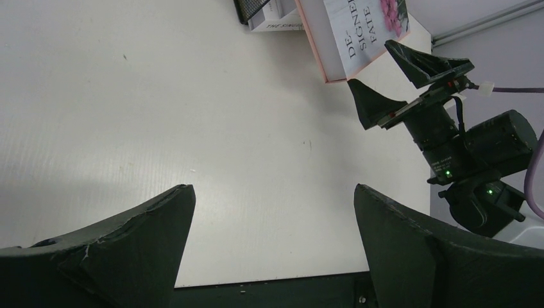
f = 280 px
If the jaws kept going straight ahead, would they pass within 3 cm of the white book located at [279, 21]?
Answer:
No.
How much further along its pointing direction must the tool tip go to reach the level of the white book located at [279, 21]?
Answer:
About 34.0 cm.
